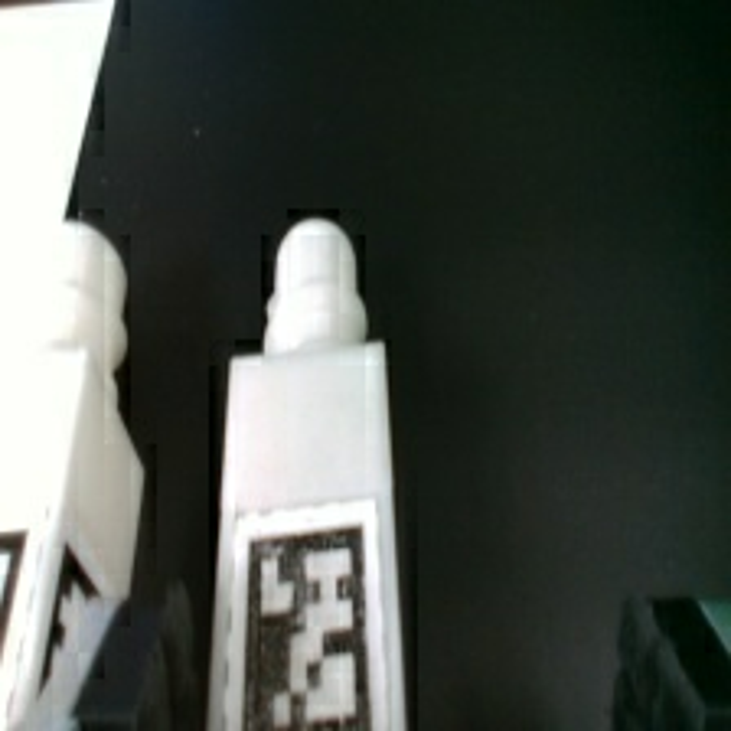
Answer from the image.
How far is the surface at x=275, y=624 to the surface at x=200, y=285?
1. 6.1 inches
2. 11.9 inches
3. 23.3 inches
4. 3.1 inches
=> 4
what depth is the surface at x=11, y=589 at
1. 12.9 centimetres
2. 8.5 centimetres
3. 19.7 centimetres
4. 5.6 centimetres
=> 2
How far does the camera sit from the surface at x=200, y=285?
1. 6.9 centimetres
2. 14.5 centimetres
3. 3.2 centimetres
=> 2
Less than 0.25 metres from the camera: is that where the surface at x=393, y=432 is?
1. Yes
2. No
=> 1
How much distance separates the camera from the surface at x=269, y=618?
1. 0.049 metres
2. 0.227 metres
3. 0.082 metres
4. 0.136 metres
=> 3
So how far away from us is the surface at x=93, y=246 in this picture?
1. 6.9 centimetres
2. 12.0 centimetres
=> 2
